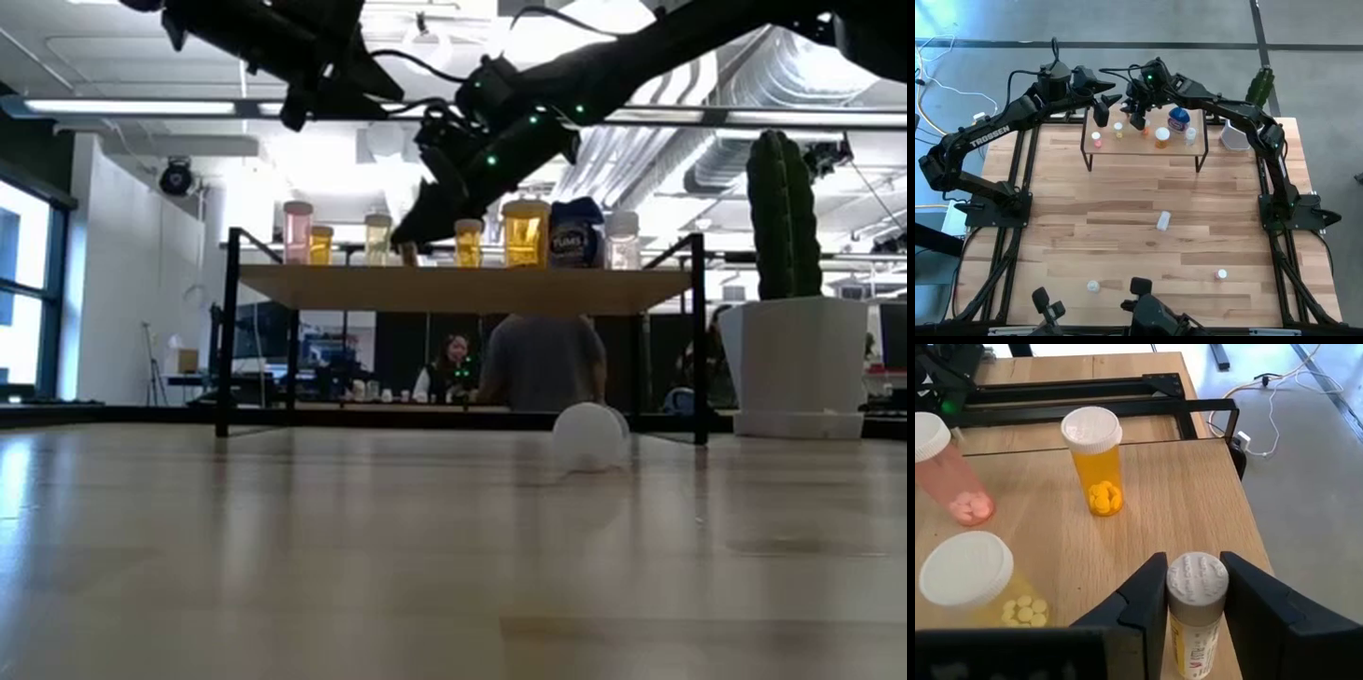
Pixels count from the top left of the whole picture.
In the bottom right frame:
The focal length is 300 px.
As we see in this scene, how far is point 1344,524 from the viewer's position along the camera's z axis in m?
1.31

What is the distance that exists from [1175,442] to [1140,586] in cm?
16.0

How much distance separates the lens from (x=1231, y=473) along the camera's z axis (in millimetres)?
201

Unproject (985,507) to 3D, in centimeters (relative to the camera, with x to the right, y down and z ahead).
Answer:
(-8.8, -0.3, 18.3)

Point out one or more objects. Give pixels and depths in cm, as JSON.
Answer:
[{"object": "shelf", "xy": [1163, 504], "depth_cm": 18.9}, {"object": "bottle", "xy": [1193, 615], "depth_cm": 8.3}, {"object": "upright white-capped orange vial", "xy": [1193, 596], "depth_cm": 8.1}]

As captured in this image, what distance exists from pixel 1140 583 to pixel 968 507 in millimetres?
138

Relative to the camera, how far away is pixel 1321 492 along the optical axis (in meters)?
1.42

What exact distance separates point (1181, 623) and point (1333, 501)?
161.0 cm

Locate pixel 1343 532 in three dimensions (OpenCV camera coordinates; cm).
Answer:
(94.1, 9.3, 129.3)

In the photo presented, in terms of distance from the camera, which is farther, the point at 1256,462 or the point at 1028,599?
the point at 1256,462

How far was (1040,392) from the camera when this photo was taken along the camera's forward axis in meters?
0.48

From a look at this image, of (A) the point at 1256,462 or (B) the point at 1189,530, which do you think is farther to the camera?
(A) the point at 1256,462

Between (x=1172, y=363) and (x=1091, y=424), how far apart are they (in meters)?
0.47

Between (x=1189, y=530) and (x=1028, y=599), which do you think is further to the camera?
(x=1189, y=530)

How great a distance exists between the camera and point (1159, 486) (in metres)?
0.20

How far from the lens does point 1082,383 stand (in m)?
0.49

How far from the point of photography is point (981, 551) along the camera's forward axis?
0.11m

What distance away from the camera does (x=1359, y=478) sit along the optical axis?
1470mm
